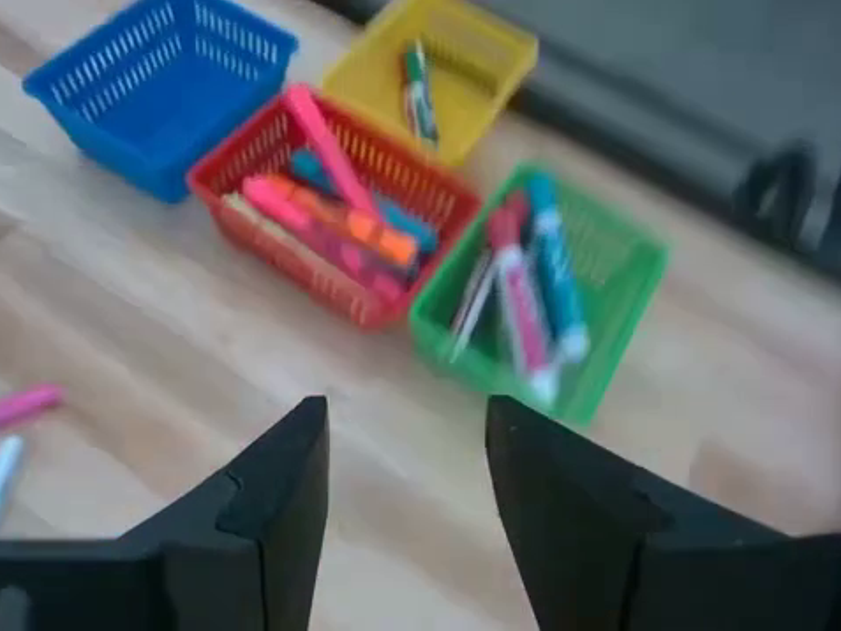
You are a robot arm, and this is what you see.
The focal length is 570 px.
- For the quickest grab of the green bin at (619, 258), should the gripper parked at the right or left edge of the picture be used?
1: left
2: right
- 2: right
- Relative to the green bin at (619, 258), is steering to the right a move toward or away from it?
1: toward
2: away from
- 1: toward
